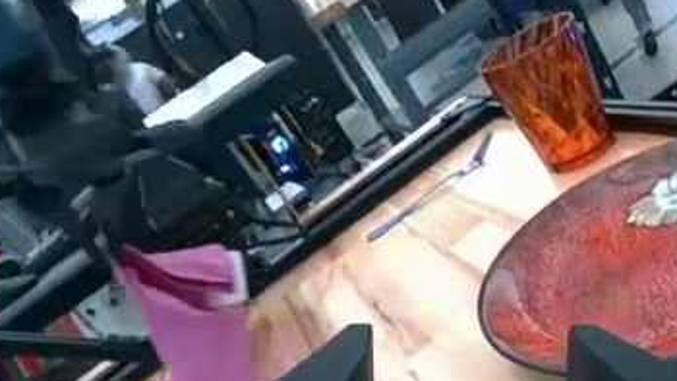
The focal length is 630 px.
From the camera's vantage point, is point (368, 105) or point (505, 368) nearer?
point (505, 368)

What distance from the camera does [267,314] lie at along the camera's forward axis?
27.28 inches

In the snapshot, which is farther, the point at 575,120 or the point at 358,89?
the point at 358,89

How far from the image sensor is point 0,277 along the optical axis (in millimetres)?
1205

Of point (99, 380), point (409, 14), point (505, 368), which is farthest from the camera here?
point (409, 14)

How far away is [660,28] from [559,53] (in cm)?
348.1

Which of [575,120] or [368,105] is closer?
[575,120]

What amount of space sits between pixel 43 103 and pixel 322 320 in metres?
0.292

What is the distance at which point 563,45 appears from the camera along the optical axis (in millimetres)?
521

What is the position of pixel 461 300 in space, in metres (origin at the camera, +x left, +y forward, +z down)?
(-0.095, 0.469, 0.085)

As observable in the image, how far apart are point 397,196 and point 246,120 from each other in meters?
0.605

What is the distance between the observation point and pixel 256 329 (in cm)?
67.2

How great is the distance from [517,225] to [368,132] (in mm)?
3176

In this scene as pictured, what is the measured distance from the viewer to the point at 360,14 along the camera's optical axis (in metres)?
3.542

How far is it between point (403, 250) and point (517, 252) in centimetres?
20.4

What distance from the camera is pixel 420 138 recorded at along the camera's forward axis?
844mm

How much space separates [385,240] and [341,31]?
3.008 m

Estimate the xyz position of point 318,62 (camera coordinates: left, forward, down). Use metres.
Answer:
(0.098, 3.599, -0.700)

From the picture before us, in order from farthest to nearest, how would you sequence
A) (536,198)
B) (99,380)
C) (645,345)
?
(99,380), (536,198), (645,345)

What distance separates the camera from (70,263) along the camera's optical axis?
114.1 cm

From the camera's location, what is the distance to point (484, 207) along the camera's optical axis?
0.591m

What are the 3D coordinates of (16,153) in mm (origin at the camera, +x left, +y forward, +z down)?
(206, 435, -22)

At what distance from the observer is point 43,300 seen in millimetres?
1096
